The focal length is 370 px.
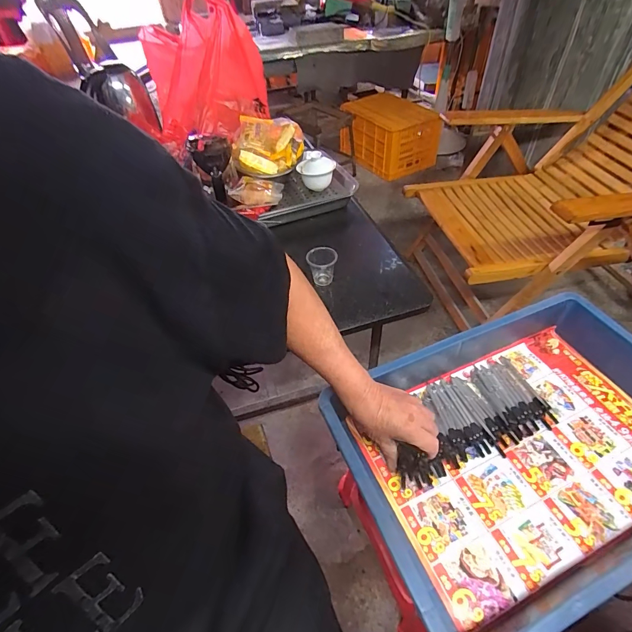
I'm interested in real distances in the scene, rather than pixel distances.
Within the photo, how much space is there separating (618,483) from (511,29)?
1.315 metres

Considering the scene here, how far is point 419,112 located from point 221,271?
188.3 centimetres

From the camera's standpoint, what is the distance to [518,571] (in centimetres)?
37.6

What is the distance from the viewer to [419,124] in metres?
1.754

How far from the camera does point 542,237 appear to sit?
1.015m

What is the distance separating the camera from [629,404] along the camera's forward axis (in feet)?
1.607

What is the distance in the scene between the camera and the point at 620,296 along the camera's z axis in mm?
1178

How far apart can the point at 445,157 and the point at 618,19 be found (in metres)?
0.978

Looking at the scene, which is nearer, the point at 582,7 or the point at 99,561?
the point at 99,561

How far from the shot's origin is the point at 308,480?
920mm

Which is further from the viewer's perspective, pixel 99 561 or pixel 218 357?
pixel 218 357

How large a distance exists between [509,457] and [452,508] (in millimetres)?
102

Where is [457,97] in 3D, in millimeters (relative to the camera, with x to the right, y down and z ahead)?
(804, -1240, 2071)

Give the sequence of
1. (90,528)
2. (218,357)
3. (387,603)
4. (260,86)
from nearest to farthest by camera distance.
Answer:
(90,528) → (218,357) → (387,603) → (260,86)

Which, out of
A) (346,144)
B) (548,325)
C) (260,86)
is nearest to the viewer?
(548,325)

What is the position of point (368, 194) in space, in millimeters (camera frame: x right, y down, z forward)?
(272, -630, 1894)

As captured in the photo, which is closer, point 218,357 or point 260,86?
point 218,357

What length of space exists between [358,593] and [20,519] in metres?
0.812

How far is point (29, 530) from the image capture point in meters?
0.143

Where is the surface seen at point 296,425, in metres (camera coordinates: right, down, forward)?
(-0.054, 0.300, 1.007)

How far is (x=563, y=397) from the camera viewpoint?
504 mm

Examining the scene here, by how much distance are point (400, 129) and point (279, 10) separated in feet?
3.053

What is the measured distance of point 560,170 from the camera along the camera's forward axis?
1142 millimetres
